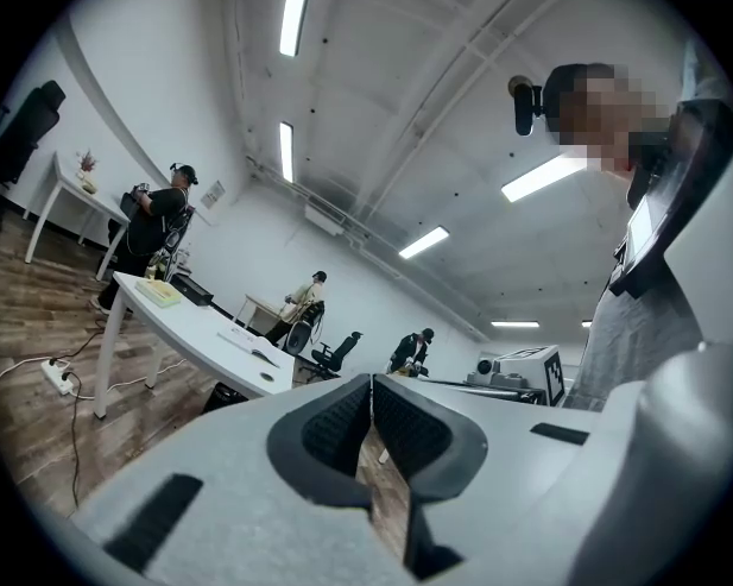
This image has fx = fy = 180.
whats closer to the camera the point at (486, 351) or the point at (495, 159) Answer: The point at (495, 159).
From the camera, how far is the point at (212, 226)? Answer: 331 centimeters.
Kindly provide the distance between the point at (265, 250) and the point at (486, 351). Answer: 670 centimeters.
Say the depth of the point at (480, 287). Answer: 435 centimeters.
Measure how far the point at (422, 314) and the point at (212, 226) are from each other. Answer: 579 centimeters.
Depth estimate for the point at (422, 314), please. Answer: 479 centimeters.
